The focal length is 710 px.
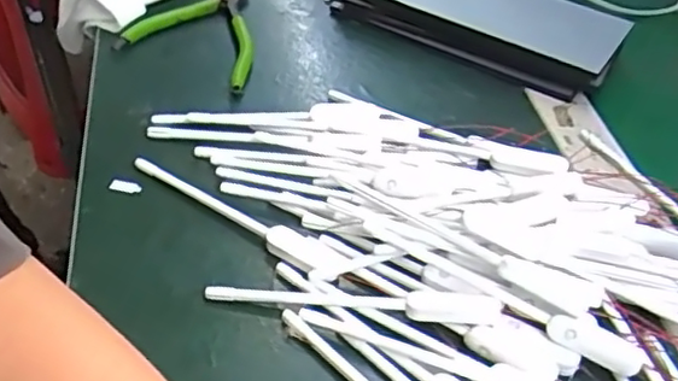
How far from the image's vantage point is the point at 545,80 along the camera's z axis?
1.635 ft

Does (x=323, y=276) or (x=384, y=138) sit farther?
(x=384, y=138)

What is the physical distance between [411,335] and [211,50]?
0.28 metres

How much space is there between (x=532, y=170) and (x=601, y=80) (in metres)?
0.12

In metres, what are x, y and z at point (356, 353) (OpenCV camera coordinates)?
(0.008, 0.078, 0.340)

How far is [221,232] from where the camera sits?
1.301 ft

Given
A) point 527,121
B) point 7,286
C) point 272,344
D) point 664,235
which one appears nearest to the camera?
point 7,286

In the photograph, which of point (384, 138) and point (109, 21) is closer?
point (384, 138)

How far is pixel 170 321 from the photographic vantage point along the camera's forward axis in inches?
14.03

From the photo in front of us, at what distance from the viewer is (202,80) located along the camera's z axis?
48.8 cm

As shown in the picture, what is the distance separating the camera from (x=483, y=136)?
44.0cm

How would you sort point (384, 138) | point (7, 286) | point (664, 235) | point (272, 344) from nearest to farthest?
1. point (7, 286)
2. point (272, 344)
3. point (664, 235)
4. point (384, 138)

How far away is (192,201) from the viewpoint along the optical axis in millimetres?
410

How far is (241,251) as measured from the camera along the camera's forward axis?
15.12 inches

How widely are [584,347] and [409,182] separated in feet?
0.42

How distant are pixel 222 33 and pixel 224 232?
0.656 feet

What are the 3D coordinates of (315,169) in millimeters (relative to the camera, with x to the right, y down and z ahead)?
(-14, -12, 417)

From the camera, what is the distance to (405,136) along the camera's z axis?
1.434 feet

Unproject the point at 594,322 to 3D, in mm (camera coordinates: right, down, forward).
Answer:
(122, 63, 339)

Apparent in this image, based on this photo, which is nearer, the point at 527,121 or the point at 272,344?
the point at 272,344

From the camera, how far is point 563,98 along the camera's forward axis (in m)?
0.50

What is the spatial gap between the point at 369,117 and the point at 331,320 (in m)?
0.15

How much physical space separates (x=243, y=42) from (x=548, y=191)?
0.828 feet
